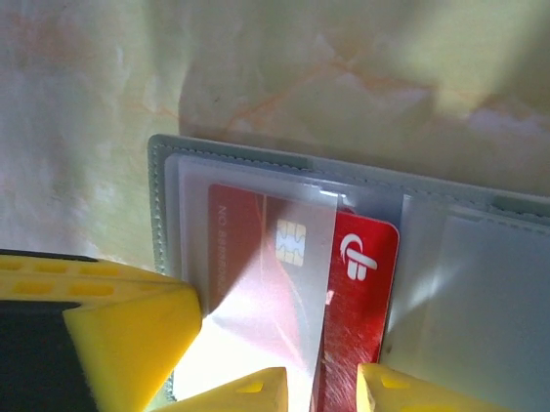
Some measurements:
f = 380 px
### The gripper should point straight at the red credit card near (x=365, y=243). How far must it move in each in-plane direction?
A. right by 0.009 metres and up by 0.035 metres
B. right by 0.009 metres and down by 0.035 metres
A

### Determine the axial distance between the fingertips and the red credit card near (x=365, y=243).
0.006 metres

